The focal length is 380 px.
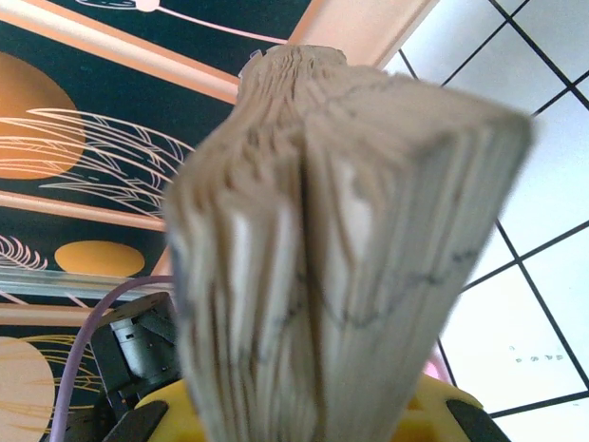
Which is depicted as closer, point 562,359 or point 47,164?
point 562,359

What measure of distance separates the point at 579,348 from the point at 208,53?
18.97 inches

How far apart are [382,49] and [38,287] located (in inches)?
32.91

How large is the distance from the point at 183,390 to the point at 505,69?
384 millimetres

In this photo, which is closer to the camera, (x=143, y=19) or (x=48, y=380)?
(x=143, y=19)

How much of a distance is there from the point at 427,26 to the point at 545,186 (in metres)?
0.24

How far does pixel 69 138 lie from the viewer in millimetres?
546

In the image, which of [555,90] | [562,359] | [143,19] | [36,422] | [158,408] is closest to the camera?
[158,408]

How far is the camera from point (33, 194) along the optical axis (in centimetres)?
62.7

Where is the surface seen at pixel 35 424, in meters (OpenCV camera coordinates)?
(-0.489, 0.384, 0.701)

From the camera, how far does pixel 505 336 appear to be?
29.9cm

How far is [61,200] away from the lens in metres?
0.65

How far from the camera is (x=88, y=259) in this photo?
2.670 feet

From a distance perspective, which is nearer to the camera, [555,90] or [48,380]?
[555,90]

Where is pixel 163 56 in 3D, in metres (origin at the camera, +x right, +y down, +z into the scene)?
(-0.164, -0.206, 0.469)

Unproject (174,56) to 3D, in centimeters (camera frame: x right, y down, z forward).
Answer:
(-15.1, -20.7, 47.1)

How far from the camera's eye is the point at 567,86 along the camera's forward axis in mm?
292

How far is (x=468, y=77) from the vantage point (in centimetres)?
37.2

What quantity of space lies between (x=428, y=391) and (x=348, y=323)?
0.082ft

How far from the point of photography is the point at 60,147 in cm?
55.7

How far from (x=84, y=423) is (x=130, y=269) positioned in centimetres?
62.3

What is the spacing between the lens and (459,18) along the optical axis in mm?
393

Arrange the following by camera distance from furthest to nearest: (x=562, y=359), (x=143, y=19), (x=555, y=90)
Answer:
1. (x=143, y=19)
2. (x=555, y=90)
3. (x=562, y=359)
